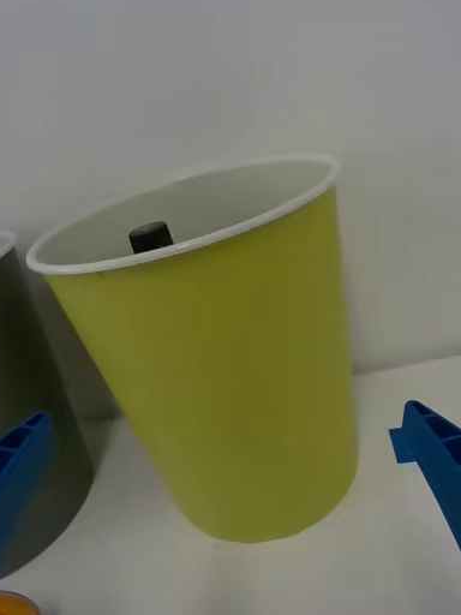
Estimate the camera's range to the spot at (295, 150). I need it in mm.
370 millimeters.
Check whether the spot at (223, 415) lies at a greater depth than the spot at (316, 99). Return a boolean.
False
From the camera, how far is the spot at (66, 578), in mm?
352 millimeters.
